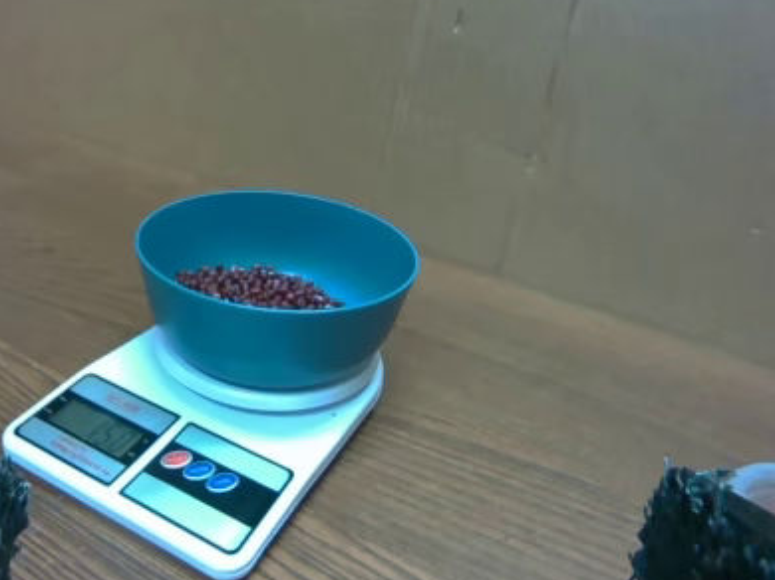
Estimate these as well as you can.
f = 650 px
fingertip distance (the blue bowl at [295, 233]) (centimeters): 37.6
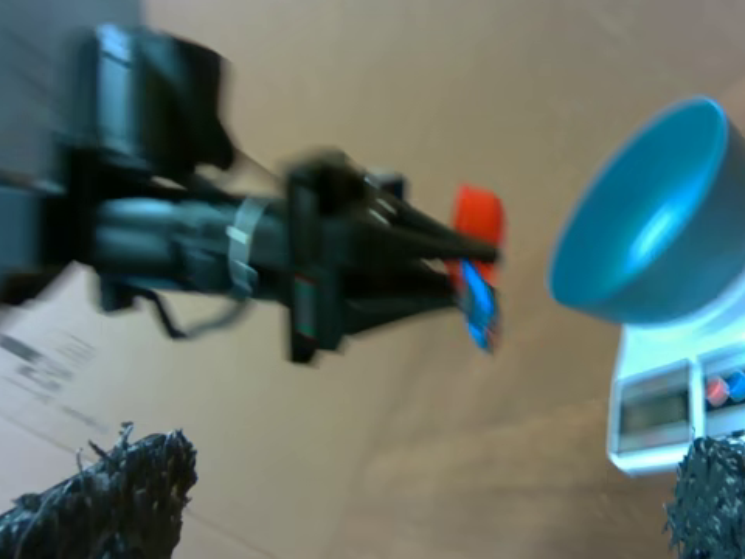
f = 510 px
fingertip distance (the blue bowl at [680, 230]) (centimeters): 23.6
